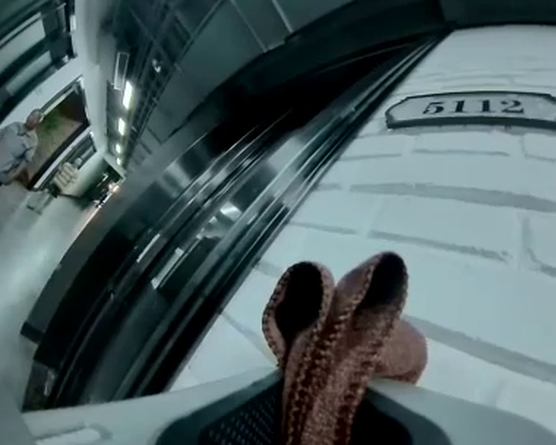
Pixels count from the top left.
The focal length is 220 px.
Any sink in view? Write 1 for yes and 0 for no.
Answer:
0
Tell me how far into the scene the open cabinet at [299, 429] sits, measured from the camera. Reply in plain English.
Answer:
No open cabinet in view, so I can't say.
Estimate how far from the lens the number plate at [477, 110] is. Reply in plain English.
Answer:
Somewhere near 22 cm.
